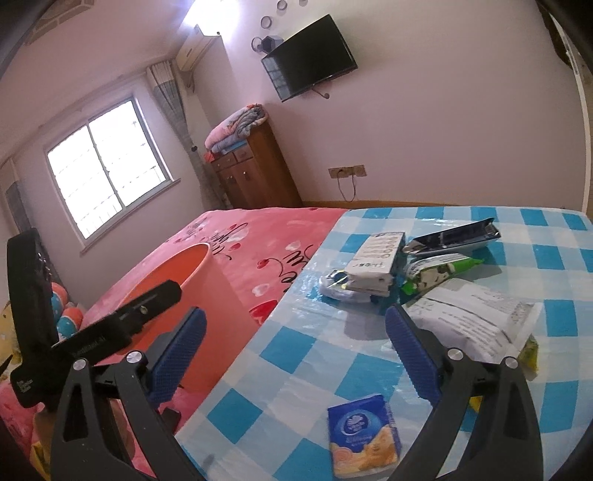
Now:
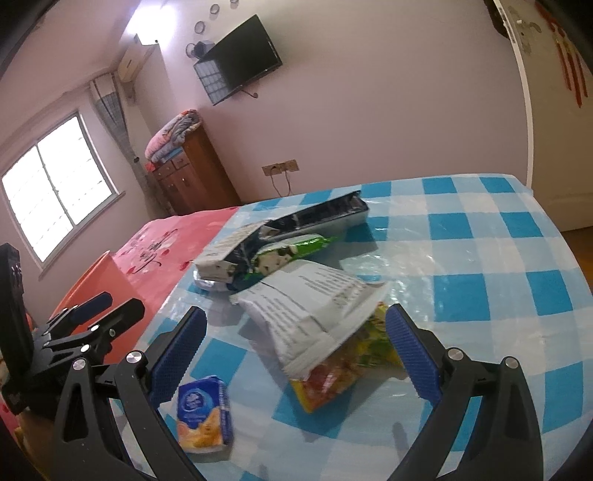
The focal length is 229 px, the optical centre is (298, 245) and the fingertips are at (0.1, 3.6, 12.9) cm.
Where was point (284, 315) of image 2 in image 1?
[480, 330]
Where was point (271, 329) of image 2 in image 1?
[473, 344]
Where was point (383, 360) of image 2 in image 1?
[524, 365]
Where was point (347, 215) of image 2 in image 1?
[486, 239]
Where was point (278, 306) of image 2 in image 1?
[471, 323]
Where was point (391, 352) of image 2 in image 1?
[531, 359]
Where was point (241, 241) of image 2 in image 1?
[394, 253]
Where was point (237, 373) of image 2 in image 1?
[398, 388]
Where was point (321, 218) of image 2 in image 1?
[463, 240]
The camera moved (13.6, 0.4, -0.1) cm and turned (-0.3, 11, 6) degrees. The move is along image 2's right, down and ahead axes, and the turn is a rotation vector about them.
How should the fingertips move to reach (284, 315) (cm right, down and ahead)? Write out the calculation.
Match in image 1: (480, 330)
Lens distortion: too large to triangulate
Depth ≈ 15.8 cm
Right of the camera ≈ -1.0 cm
Down from the camera ≈ 5.0 cm
From the fingertips = (right, down, depth) - fingertips = (-1.0, 5.0, 15.8) - (0.1, 3.6, 12.9) = (-1.1, 1.4, 2.9) cm
Is that point where the fingertips would close? no
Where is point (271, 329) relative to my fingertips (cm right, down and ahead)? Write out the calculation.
Match in image 1: (473, 344)
Lens distortion: too large to triangulate
Depth ≈ 15.1 cm
Right of the camera ≈ -1.9 cm
Down from the camera ≈ 5.9 cm
From the fingertips = (right, down, depth) - fingertips = (-1.9, 5.9, 15.1) - (0.1, 3.6, 12.9) = (-2.0, 2.3, 2.2) cm
Is that point where the fingertips would close? no
